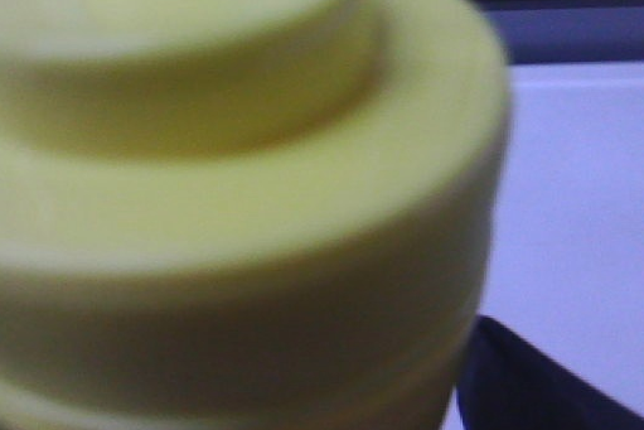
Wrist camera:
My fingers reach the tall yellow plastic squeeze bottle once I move 13mm left, 48mm up and 20mm back.
